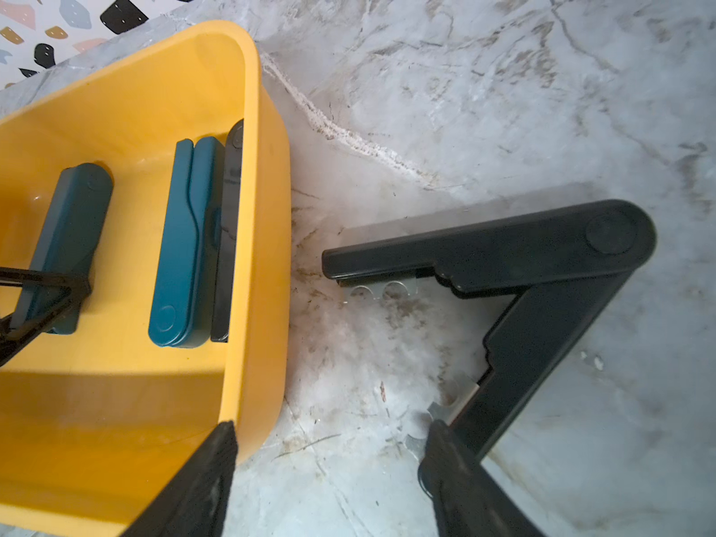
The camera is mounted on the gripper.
Looking through the camera, pixel (148, 457) is about 15.8 cm away.
As the crow flies, pixel (615, 30) to the table seen at (559, 93) is 4.3 cm.
The distance from pixel (394, 252) to pixel (498, 20) is 16.5 cm.
Relative to the camera, the table seen at (559, 93) sits at a depth of 18.0 cm.
Of pixel (615, 30) and pixel (274, 75), nearest the camera position is pixel (615, 30).
Judging by eye, pixel (342, 385) is 17.2 cm from the camera.
For pixel (394, 252) versus pixel (498, 20), the deeper object is pixel (498, 20).
In camera coordinates, pixel (19, 140) has a depth of 23.0 cm.
